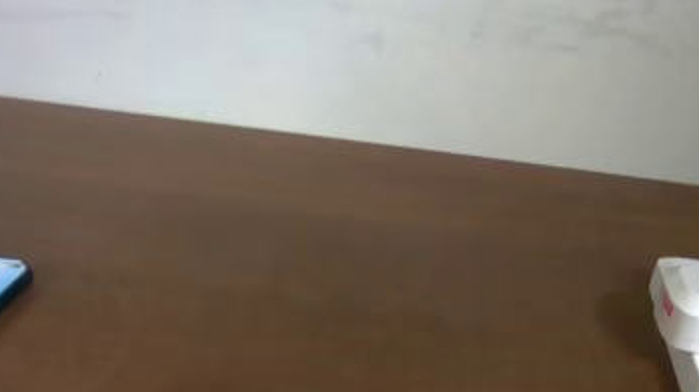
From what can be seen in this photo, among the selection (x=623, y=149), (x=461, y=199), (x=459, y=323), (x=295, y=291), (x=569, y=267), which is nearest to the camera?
(x=459, y=323)

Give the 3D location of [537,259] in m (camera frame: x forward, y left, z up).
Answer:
(0.459, -0.137, -0.046)

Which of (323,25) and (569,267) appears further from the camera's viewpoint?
(323,25)

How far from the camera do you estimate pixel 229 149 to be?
60.7cm

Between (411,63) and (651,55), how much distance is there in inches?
8.33

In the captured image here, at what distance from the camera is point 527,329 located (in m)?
0.39

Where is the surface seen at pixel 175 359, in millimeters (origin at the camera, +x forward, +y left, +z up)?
(357, 92, -88)

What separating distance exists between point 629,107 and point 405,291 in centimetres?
30.1

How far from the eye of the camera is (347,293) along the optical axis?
1.365 ft

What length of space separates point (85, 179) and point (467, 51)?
1.098 feet

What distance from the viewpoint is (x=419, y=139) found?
0.62 m

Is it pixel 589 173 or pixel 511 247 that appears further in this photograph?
pixel 589 173

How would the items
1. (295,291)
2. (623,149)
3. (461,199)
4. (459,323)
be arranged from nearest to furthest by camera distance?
(459,323) → (295,291) → (461,199) → (623,149)

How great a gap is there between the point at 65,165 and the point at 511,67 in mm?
386

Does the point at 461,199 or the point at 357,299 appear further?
the point at 461,199

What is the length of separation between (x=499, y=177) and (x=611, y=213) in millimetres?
106

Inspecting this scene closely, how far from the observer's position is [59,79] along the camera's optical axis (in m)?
0.67

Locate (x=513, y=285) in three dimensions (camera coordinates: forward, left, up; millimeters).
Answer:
(429, -112, -60)

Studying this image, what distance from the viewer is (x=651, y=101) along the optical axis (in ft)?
1.85

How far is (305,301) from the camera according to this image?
1.332 ft

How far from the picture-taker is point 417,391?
13.35 inches

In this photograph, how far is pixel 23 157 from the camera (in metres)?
0.57

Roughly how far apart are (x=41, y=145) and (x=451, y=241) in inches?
14.43
